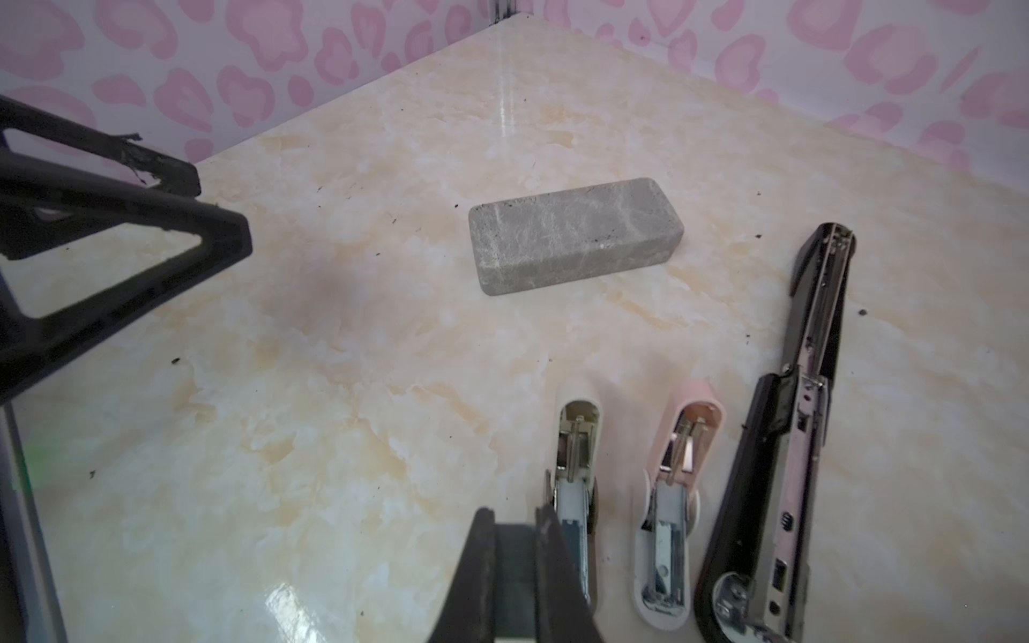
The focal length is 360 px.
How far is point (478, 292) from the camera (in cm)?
28.8
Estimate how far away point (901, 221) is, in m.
0.319
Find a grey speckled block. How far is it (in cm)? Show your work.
Location: (569, 235)
Edge pixels: (474, 252), (677, 217)
Apparent size = √((677 − 474)² + (252 − 217)²) = 206 px
True size ≈ 15.8 cm
Distance from the camera = focal length × true size ÷ apparent size = 360 × 15.8 ÷ 206 = 27.6 cm
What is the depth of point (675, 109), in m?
0.423
